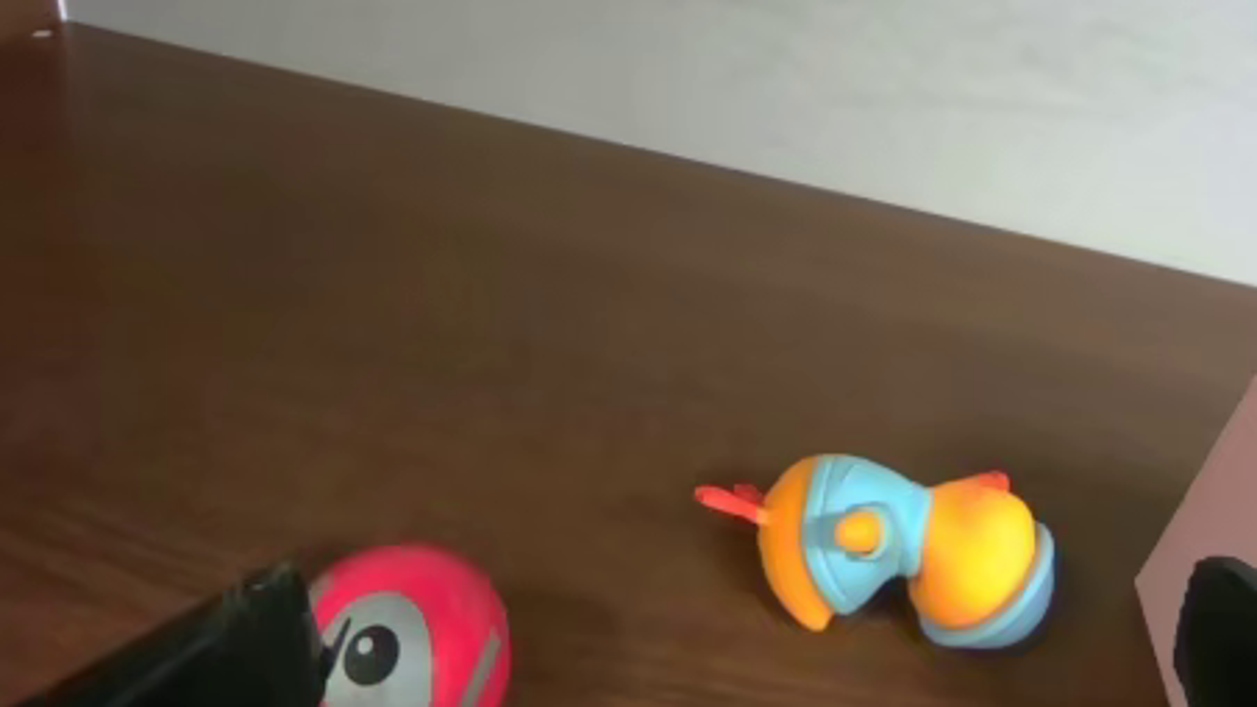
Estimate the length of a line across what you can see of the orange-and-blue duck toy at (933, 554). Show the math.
Real span ≈ 9.6 cm
Edges: (761, 534), (1051, 569)
Span in the image = √((1051 - 761)² + (569 - 534)²) = 292 px
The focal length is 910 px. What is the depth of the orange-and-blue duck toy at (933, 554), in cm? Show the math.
Depth = focal length × real span / span in the image = 910 × 9.6 / 292 = 29.9 cm
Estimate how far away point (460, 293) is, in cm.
44.0
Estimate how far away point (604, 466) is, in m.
0.354
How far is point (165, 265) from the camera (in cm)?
41.5
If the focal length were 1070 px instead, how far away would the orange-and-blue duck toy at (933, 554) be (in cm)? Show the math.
Depth = focal length × real span / span in the image = 1070 × 9.6 / 292 = 35.2 cm
